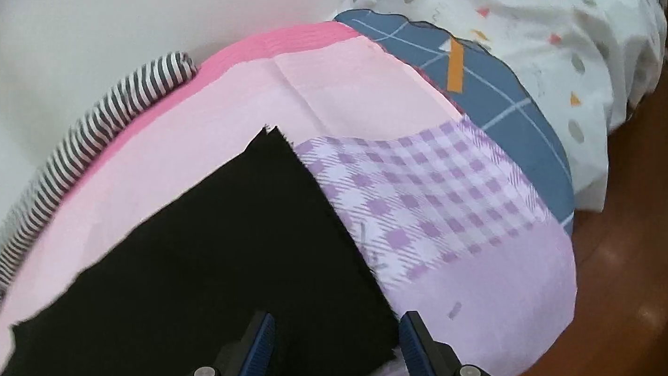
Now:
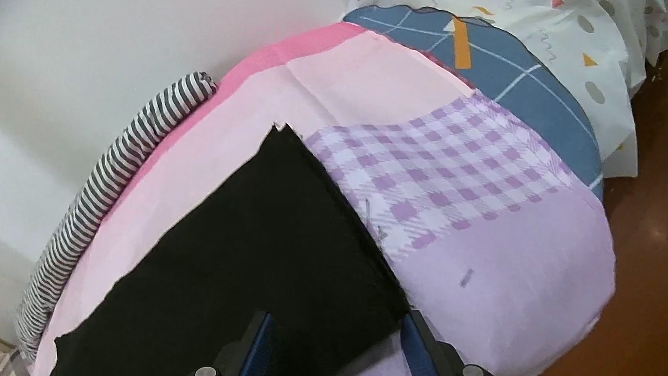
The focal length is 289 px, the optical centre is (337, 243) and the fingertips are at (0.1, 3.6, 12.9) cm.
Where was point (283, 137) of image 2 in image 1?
[273, 141]
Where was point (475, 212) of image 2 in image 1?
[461, 244]
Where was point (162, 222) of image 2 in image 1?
[131, 212]
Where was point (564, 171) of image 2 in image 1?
[540, 208]
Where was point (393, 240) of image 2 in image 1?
[387, 268]
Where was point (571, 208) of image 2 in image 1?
[544, 244]
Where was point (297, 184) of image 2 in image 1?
[289, 196]
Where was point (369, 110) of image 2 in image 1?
[360, 123]
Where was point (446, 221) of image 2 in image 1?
[436, 253]
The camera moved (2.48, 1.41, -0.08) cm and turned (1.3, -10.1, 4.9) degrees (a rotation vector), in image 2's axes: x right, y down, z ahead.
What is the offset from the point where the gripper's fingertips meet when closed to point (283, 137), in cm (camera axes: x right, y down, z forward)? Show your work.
Match in image 1: (273, 141)
Lens distortion: small
Corrected for the turn = (273, 141) rotated by (-1.3, 10.1, -4.9) degrees = (317, 154)
Parallax in x = 317 - 283 = 34 px
Pixels from centre = 317 - 337 = -20 px
Depth = (focal length * move right - pixels from centre * move ahead) / parallax = (289 * 2.48 - (-20) * (-0.08)) / 34 = (716.72 - 1.6) / 34 = 715.12 / 34 = 21.0 cm
Right of the camera ≈ -4.1 cm
Down from the camera ≈ -8.2 cm
From the fingertips = (right, down, depth) - fingertips = (-4.1, -8.2, 21.0) - (0.1, 3.6, 12.9) = (-4.2, -11.8, 8.1) cm
Between the fingers? no
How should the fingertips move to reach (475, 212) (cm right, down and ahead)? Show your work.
Match in image 1: (461, 244)
Lens distortion: small
Corrected for the turn = (461, 244) rotated by (-1.3, 10.1, -4.9) degrees = (527, 237)
Parallax in x = 527 - 475 = 52 px
Pixels from centre = 527 - 337 = 190 px
Depth = (focal length * move right - pixels from centre * move ahead) / parallax = (289 * 2.48 - 190 * (-0.08)) / 52 = (716.72 - (-15.2)) / 52 = 731.92 / 52 = 14.1 cm
Right of the camera ≈ 7.4 cm
Down from the camera ≈ -1.7 cm
From the fingertips = (right, down, depth) - fingertips = (7.4, -1.7, 14.1) - (0.1, 3.6, 12.9) = (7.3, -5.3, 1.2) cm
Between the fingers? no
